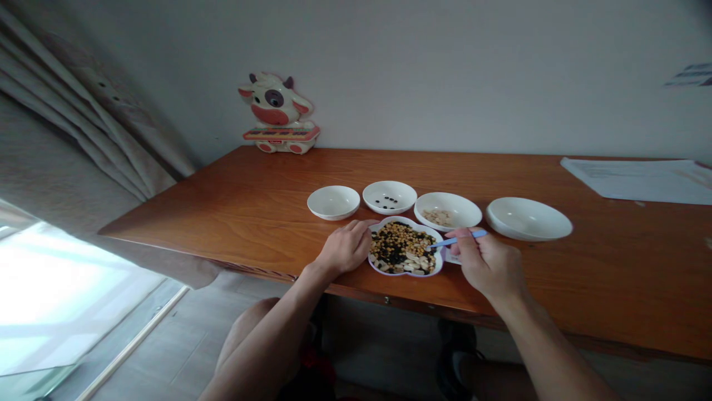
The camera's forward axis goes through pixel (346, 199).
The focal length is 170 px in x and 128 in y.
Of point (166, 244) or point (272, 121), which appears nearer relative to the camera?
point (166, 244)

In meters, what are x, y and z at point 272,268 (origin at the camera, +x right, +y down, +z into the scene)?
(-0.146, 0.179, 0.338)

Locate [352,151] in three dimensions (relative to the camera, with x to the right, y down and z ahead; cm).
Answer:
(2.4, -25.3, 68.4)

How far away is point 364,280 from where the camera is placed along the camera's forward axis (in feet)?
0.97

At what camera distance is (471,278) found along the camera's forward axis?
22.6 cm

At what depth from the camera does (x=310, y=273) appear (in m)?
0.27

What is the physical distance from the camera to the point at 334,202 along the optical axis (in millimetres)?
416

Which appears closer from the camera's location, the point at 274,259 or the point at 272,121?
the point at 274,259

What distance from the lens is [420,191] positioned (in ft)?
1.50

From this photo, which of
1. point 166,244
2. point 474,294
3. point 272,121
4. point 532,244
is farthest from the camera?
point 272,121

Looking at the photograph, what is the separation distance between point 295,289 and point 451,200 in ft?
1.20

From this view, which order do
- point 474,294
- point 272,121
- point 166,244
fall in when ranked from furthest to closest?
point 272,121 → point 166,244 → point 474,294

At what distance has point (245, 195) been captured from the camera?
511 millimetres

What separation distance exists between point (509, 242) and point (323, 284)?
36.4cm

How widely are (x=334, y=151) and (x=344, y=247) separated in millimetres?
544

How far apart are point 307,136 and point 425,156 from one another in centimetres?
42.2

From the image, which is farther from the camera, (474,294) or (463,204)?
(463,204)

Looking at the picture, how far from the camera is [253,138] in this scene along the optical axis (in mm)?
651

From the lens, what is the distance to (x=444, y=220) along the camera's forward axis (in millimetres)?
368

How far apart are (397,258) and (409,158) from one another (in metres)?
0.47

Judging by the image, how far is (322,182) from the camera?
0.53 m

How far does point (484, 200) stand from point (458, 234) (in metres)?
0.23

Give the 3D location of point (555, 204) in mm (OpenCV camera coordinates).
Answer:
(474, 14, 389)
